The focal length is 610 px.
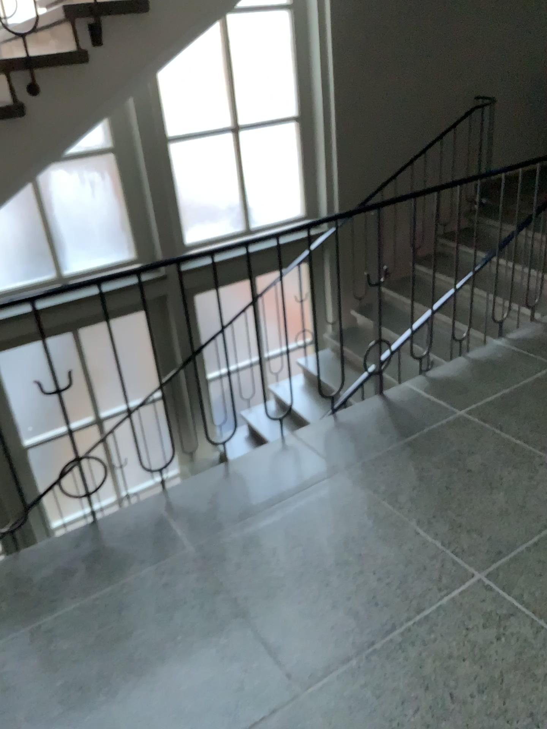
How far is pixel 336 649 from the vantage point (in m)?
1.73

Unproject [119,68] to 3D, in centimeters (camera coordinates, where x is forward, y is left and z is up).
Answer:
(256, 64, 120)

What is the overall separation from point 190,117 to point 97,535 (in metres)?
3.52

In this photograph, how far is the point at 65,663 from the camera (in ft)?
5.84

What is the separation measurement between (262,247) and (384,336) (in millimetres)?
836

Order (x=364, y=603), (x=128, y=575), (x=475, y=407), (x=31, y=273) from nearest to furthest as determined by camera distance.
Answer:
(x=364, y=603) → (x=128, y=575) → (x=475, y=407) → (x=31, y=273)

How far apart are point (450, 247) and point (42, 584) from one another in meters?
2.25

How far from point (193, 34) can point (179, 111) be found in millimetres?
2042

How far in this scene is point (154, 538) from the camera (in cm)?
221

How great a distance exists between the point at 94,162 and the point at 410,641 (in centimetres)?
397

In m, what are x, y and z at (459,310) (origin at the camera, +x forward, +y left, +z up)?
(3.19, -0.97, 0.24)

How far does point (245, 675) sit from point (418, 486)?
98 centimetres

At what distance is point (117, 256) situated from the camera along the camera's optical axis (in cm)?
487

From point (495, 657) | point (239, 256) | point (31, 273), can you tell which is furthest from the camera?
point (31, 273)

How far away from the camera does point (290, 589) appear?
193 centimetres

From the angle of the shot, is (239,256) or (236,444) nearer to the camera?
(239,256)

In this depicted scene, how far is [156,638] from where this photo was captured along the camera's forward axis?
1.82 metres

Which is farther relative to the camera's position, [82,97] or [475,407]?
[475,407]

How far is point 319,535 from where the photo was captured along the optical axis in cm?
214

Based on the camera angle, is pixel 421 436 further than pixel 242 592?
Yes

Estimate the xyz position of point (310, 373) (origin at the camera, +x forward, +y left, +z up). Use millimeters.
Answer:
(2744, -171, -74)

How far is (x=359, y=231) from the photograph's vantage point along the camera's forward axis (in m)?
2.63

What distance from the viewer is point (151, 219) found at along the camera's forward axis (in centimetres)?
479
